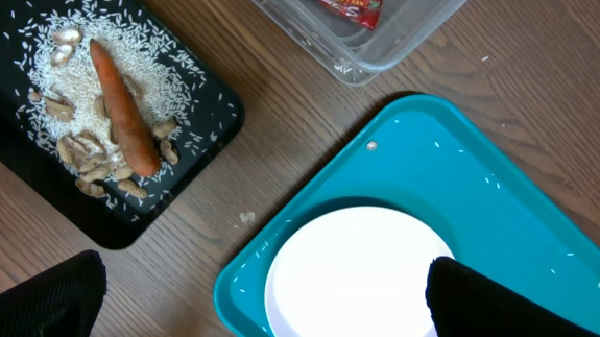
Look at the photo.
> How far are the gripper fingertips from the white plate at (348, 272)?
26.6 centimetres.
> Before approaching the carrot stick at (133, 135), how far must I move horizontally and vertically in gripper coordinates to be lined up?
Left by 11.9 centimetres / down by 4.7 centimetres.
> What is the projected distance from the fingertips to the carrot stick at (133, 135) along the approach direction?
20.4 centimetres.
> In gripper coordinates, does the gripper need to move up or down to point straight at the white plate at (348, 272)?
Down.
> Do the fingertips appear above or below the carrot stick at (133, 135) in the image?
Below.
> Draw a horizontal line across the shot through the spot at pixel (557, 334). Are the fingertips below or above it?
Above.
